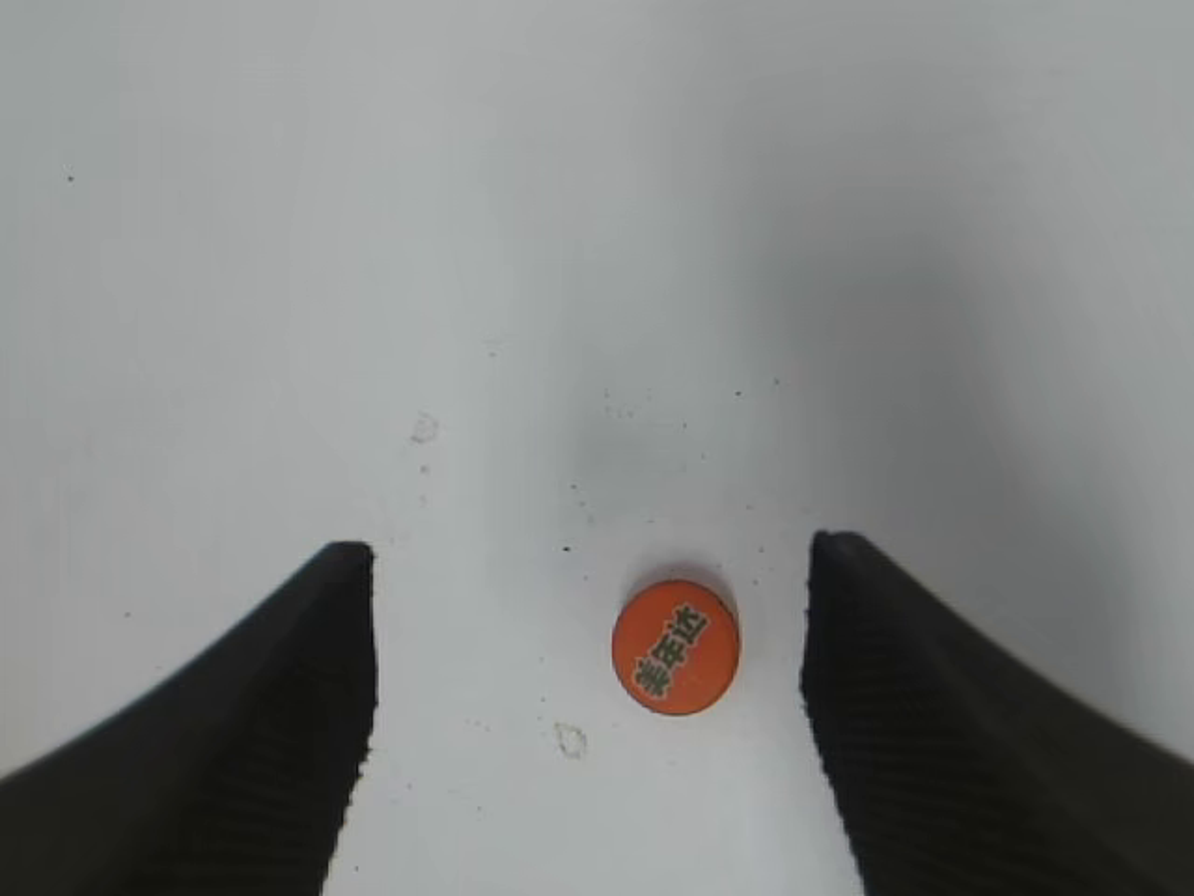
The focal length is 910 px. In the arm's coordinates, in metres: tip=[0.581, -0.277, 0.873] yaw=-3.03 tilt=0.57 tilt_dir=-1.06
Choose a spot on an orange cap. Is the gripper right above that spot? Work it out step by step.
Orange cap: pixel (674, 633)
Where the gripper would land: (684, 559)
Gap right in the image ≈ -0.001 m
Gap up in the image ≈ -0.014 m
Image right, in the arm's axes = (cos(yaw), sin(yaw)) = (cos(-3.03), sin(-3.03)) = (-0.994, -0.111)
Image up, in the arm's axes = (-sin(yaw), cos(yaw)) = (0.111, -0.994)
Move = gap right · image right + gap up · image up = -0.001 · (-0.994, -0.111) + (-0.014) · (0.111, -0.994) = (-0.001, 0.014) m
Target = tip + move = (0.581, -0.277) + (-0.001, 0.014) = (0.580, -0.263) m
Length of the move = √((-0.001)² + 0.014²) = 0.014 m
Lined up (within 0.02 m)? 0.014 < 0.02, so yes
